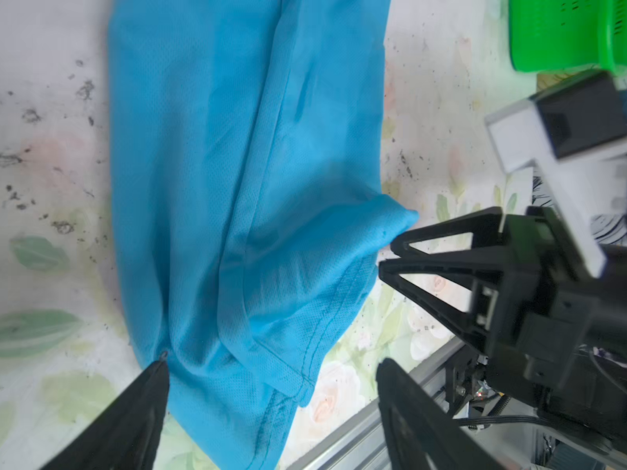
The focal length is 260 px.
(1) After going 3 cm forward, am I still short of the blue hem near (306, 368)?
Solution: Yes
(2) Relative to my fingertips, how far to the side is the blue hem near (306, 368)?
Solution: Right 2.3 cm
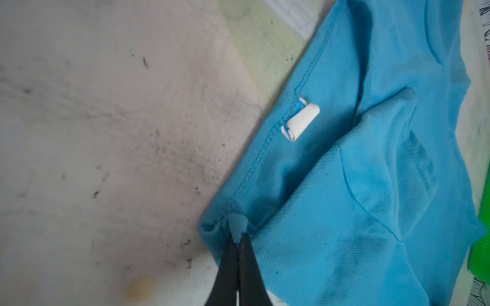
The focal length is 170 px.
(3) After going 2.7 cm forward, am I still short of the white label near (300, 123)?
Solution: Yes
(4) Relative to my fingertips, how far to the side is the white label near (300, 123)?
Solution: Right 3.9 cm
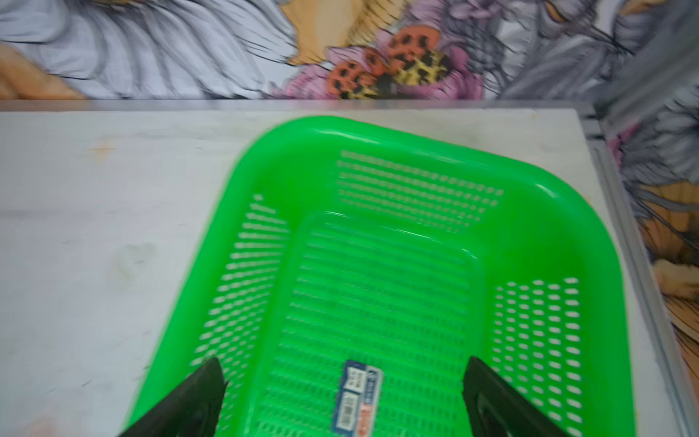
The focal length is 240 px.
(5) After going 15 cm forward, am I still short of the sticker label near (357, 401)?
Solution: No
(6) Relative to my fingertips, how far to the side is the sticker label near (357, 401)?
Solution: Right 1.5 cm
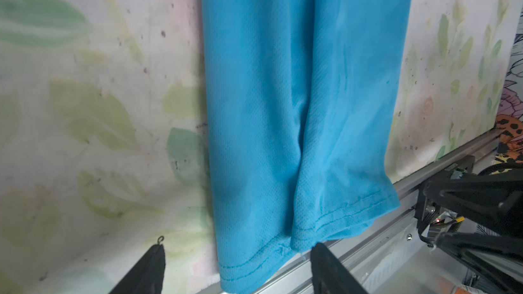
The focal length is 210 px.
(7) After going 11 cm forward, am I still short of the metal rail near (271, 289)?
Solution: No
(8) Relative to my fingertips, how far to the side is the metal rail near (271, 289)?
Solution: Right 2.9 cm
